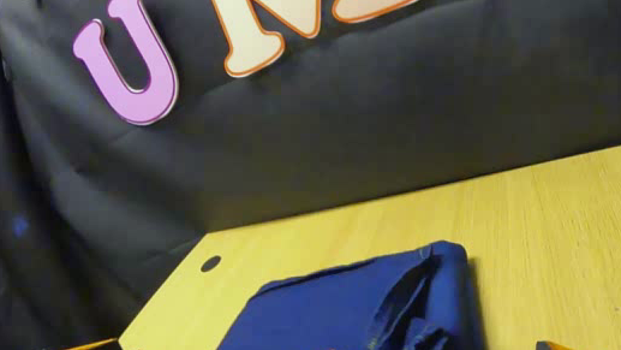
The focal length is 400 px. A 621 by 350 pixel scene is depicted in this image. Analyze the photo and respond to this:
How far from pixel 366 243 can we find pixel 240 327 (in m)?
0.26

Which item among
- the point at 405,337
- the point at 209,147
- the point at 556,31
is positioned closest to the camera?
the point at 405,337

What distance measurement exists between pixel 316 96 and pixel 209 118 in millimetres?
237

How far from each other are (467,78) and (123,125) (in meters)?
0.76

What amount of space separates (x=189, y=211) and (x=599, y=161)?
0.89 meters

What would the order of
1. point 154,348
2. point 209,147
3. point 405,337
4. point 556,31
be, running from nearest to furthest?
point 405,337 → point 556,31 → point 154,348 → point 209,147

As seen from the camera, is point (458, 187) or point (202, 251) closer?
point (458, 187)

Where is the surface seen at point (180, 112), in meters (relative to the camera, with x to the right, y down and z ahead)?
(-0.279, -0.145, 0.776)

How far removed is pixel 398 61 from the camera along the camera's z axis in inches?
23.09

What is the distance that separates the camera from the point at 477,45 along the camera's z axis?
1.697ft

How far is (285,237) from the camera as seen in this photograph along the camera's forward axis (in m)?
0.78

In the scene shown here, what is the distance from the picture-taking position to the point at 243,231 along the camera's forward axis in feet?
2.99

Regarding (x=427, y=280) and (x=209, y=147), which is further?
(x=209, y=147)

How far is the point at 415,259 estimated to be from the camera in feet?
1.45

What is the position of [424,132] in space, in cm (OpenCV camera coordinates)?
(19.1, -8.3, 63.5)

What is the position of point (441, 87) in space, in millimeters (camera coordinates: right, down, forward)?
(202, -162, 580)

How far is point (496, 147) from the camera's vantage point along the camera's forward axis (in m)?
0.60

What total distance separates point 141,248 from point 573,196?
3.608ft

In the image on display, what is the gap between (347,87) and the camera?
2.102 feet

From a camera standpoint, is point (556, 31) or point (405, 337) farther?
point (556, 31)

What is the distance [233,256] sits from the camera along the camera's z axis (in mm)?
810

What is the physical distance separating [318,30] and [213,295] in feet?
1.84

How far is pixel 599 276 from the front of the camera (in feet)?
1.05
